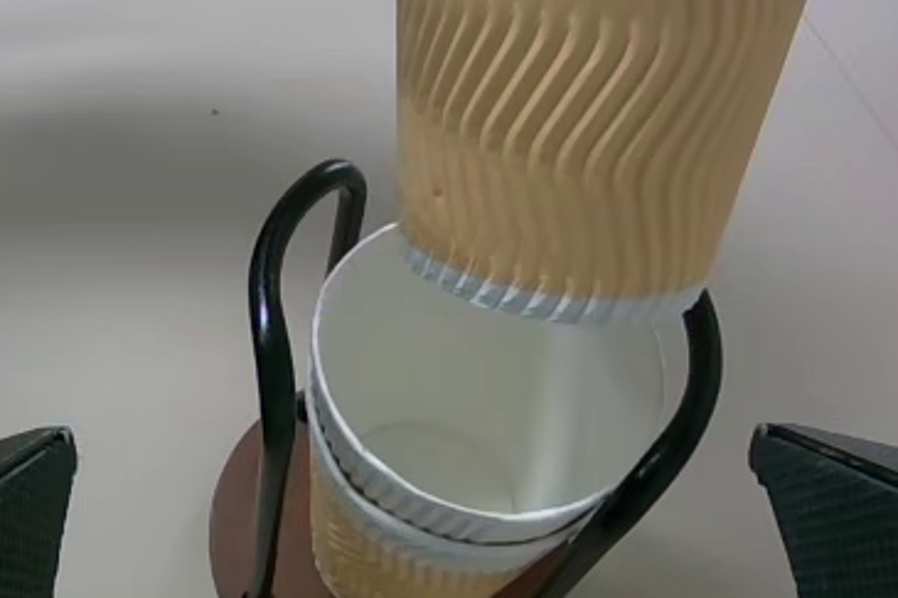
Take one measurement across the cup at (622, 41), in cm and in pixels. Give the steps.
Actual size ≈ 5.3 cm
Opposite edges: (399, 41), (790, 41)
Size in the image = 790 - 399 = 391 px
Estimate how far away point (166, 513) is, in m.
0.288
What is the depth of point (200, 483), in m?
0.294
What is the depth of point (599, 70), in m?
0.125
